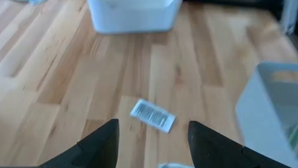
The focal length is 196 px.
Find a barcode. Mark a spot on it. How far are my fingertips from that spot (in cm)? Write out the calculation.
Where the fingertips would meet: pixel (158, 131), depth ≈ 11.0 cm
Barcode: pixel (152, 115), depth ≈ 29.5 cm
Ahead = object depth − fingertip depth = 29.5 − 11.0 = 18.5 cm
Right of the fingertips ≈ 0.9 cm
Down from the fingertips ≈ 0.8 cm
Straight-line distance = √(ahead² + right² + down²) = √(18.5² + 0.9² + 0.8²) = 18.5 cm
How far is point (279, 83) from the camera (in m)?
0.29
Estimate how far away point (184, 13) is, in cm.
49.6
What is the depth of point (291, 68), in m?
0.26
